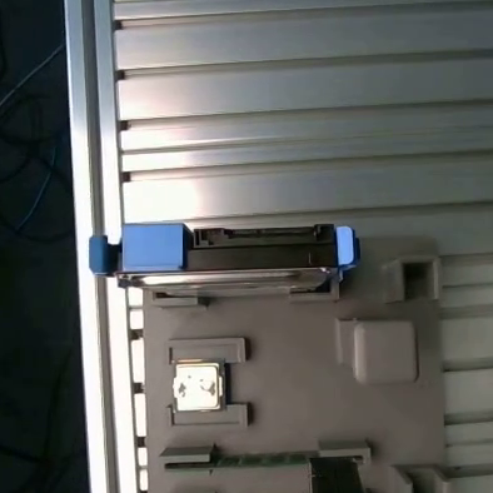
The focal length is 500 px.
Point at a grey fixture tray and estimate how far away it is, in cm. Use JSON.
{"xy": [293, 363], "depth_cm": 36.2}
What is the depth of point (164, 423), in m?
0.359
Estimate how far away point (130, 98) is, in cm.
37.5
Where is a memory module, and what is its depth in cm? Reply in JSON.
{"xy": [255, 459], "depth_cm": 35.1}
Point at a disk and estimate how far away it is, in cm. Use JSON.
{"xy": [223, 252], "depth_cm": 21.7}
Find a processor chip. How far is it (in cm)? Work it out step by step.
Position in the image: (198, 388)
Endpoints: (173, 386), (223, 386)
Size in the image = 223 - 173 = 50 px
Actual size ~ 3.5 cm
Depth = focal length * actual size / size in the image = 500 * 3.5 / 50 = 35.0 cm
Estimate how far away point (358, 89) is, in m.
0.378
